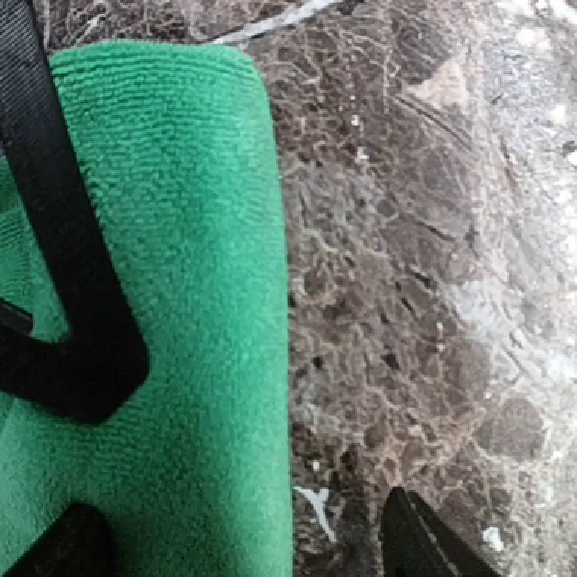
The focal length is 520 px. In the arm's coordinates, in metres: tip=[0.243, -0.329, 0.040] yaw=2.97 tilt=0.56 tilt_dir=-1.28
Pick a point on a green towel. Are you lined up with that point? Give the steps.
Green towel: at (184, 472)
Going straight down, the gripper lands at: (247, 523)
Error right in the picture ≈ -0.008 m
Error up in the picture ≈ 0.015 m
Picture right, in the arm's axes = (cos(yaw), sin(yaw)) = (cos(2.97), sin(2.97)) = (-0.985, 0.171)
Picture up, in the arm's axes = (-sin(yaw), cos(yaw)) = (-0.171, -0.985)
Move = error right × picture right + error up × picture up = -0.008 × (-0.985, 0.171) + 0.015 × (-0.171, -0.985) = (0.005, -0.016) m
New position = tip + move = (0.243, -0.329) + (0.005, -0.016) = (0.248, -0.345) m
Distance to move = √(0.005² + (-0.016)²) = 0.017 m
Lined up (within 0.02 m)? 0.017 < 0.02, so yes
